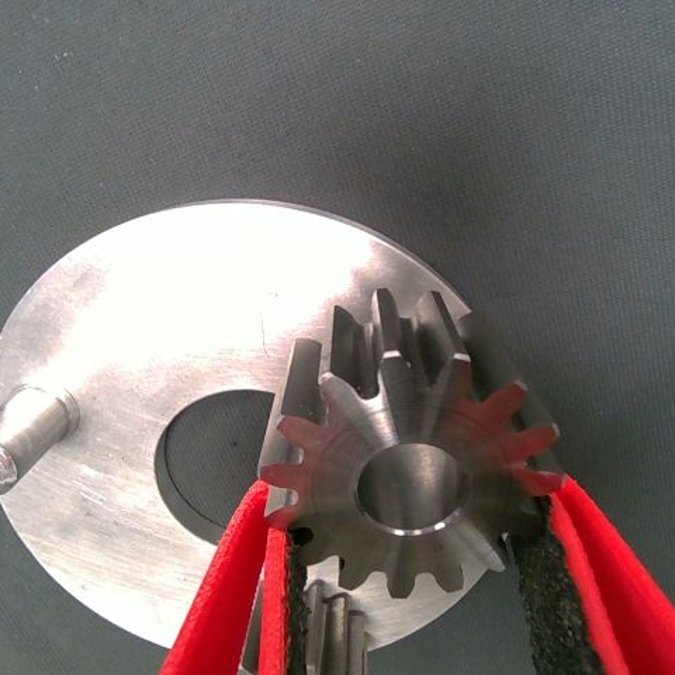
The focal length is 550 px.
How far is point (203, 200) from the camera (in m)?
0.121
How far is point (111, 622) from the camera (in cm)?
16.9
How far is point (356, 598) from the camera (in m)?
0.159
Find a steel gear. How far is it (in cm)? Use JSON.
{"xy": [408, 477], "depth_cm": 8.0}
